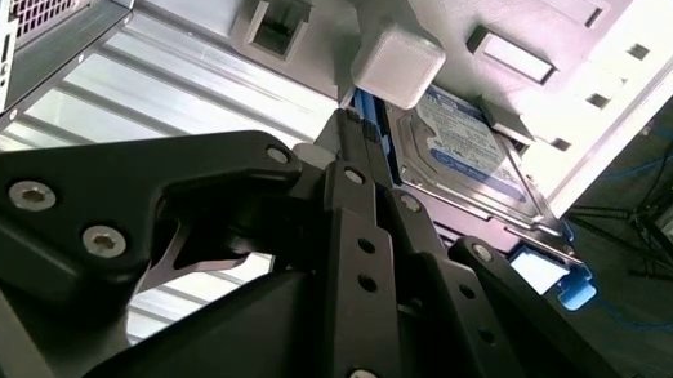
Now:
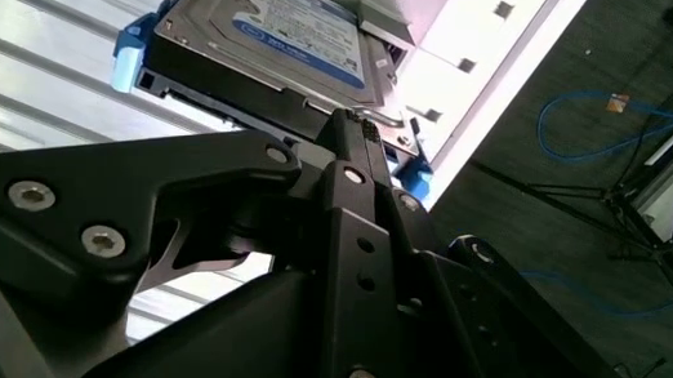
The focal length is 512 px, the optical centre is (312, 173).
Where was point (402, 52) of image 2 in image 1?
[525, 146]
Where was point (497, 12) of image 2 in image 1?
[591, 101]
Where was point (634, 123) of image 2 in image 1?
[658, 145]
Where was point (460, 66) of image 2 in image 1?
[556, 144]
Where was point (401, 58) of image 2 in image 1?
[523, 151]
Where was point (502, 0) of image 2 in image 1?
[597, 93]
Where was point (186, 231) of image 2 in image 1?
on the gripper
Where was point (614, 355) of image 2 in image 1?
[633, 366]
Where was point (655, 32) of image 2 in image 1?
out of view
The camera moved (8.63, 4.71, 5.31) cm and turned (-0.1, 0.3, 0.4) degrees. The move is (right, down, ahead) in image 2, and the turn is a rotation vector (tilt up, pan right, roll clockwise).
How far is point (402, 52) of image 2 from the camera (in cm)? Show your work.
In image 1: (525, 146)
Lens distortion: small
Without the rotation = (525, 146) rotated by (0.1, -0.3, -0.4) degrees = (522, 144)
Parallax in x = 522 - 402 = 120 px
Pixels from centre = 522 - 312 = 210 px
Depth = (focal length * move right - pixels from centre * move ahead) / parallax = (512 * 8.63 - 210 * 5.31) / 120 = (4418.56 - 1115.1) / 120 = 3303.46 / 120 = 27.5 cm
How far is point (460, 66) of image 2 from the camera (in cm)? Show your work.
In image 1: (556, 144)
Lens distortion: small
Without the rotation = (556, 144) rotated by (0.1, -0.3, -0.4) degrees = (553, 141)
Parallax in x = 553 - 460 = 93 px
Pixels from centre = 553 - 312 = 241 px
Depth = (focal length * move right - pixels from centre * move ahead) / parallax = (512 * 8.63 - 241 * 5.31) / 93 = (4418.56 - 1279.71) / 93 = 3138.85 / 93 = 33.8 cm
